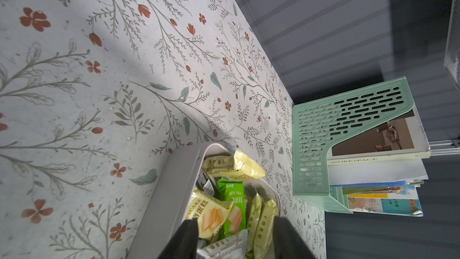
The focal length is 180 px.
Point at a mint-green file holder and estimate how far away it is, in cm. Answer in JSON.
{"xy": [331, 119], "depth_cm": 49.6}
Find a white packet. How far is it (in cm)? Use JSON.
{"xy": [223, 254], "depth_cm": 20.1}
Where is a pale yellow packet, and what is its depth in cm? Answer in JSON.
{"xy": [207, 209], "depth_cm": 19.9}
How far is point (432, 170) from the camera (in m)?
0.62
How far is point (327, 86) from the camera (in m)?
0.57
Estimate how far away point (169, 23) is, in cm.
24.8
